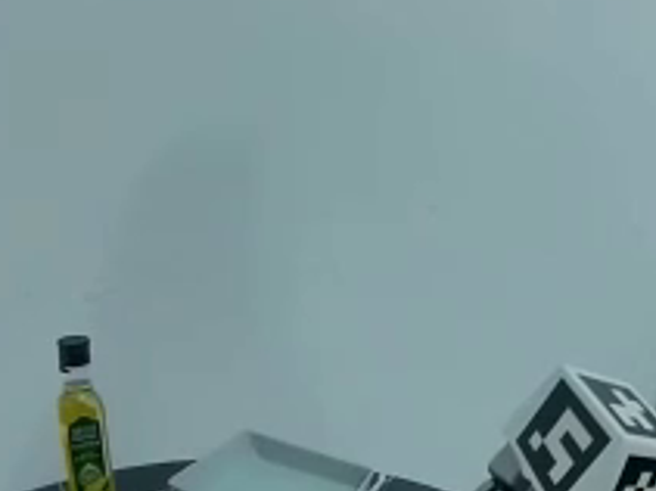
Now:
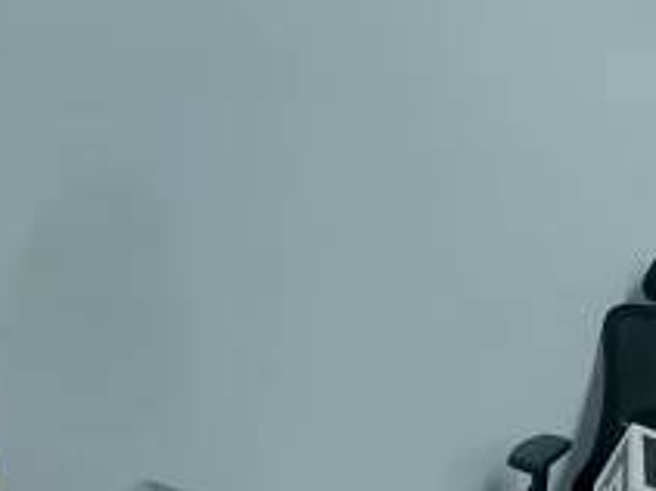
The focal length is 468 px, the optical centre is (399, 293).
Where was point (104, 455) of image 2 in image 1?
[200, 408]
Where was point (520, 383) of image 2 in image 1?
[605, 338]
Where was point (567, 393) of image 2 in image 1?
[650, 366]
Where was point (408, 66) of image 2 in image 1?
[500, 31]
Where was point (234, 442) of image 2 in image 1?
[325, 400]
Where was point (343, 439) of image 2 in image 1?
[430, 401]
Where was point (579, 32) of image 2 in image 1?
out of view
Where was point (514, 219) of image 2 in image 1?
[605, 186]
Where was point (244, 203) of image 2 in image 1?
[340, 166]
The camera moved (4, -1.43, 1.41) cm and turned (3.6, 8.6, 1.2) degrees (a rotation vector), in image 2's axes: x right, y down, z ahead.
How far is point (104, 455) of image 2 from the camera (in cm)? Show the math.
In image 1: (200, 408)
Lens distortion: too large to triangulate
Estimated depth ≈ 72.6 cm
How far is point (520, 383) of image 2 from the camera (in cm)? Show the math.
In image 1: (605, 338)
Lens distortion: too large to triangulate
Estimated depth ≈ 114.7 cm
